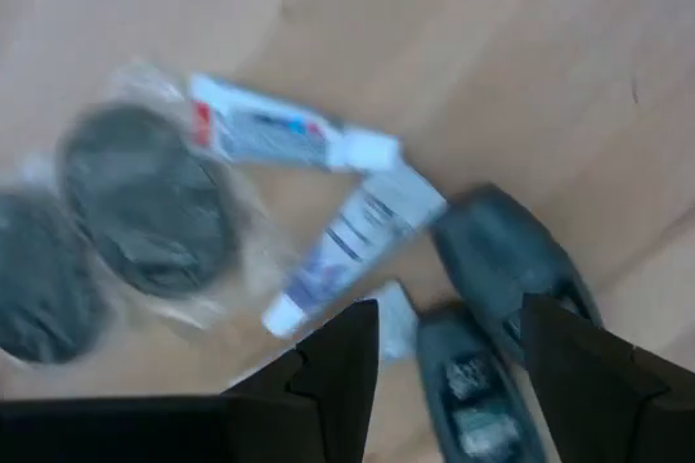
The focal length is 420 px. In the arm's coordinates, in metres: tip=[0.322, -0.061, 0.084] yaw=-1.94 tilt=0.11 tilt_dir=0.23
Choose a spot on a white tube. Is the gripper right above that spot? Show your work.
White tube: pixel (395, 203)
Going straight down, the gripper lands at: (444, 249)
Error right in the picture ≈ -0.021 m
Error up in the picture ≈ 0.013 m
Picture right, in the arm's axes = (cos(yaw), sin(yaw)) = (cos(-1.94), sin(-1.94)) = (-0.361, -0.933)
Picture up, in the arm's axes = (-sin(yaw), cos(yaw)) = (0.933, -0.361)
Move = error right · picture right + error up · picture up = -0.021 · (-0.361, -0.933) + 0.013 · (0.933, -0.361) = (0.020, 0.015) m
New position = tip + move = (0.322, -0.061) + (0.020, 0.015) = (0.342, -0.046) m
Length of the move = √(0.020² + 0.015²) = 0.025 m
Lined up (within 0.02 m)? 0.025 ≥ 0.02, so no
